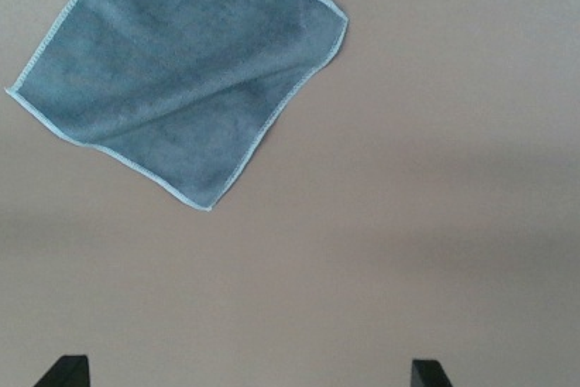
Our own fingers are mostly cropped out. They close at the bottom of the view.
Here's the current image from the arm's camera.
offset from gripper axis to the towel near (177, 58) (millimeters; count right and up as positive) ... [-92, 124]
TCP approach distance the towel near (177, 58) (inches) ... 14.2
